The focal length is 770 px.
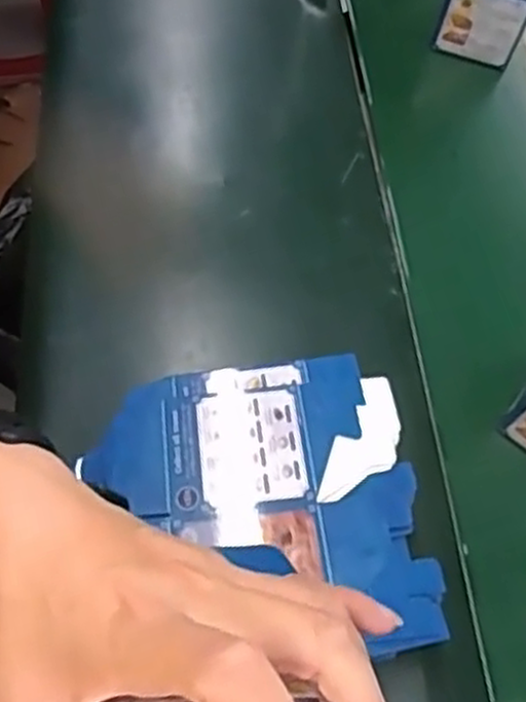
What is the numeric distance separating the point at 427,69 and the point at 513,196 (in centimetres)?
16.9

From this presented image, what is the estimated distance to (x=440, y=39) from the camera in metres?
0.737

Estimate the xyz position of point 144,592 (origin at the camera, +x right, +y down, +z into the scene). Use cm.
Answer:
(-3.5, 6.8, 23.5)

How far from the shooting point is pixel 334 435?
0.518 meters

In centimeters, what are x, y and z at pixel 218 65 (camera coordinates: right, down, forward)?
(-4.5, -29.0, 74.7)

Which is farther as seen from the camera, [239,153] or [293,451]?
[239,153]

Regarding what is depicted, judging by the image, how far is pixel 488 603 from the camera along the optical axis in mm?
576

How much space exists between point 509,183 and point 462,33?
15.6 cm

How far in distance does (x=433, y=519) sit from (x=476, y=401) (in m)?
0.112

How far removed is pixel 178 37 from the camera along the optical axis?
75.5 cm

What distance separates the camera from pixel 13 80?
143.8 cm

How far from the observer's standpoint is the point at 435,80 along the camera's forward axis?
76.1 cm

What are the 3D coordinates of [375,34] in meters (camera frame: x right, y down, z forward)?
(0.120, -0.338, 0.785)

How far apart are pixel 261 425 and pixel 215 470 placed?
0.136 ft

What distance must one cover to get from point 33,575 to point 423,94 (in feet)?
2.164

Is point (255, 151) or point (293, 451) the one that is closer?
point (293, 451)

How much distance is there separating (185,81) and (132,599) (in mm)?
603

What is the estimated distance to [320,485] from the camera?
1.650 ft

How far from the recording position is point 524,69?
736mm

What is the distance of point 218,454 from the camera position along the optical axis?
0.513 m
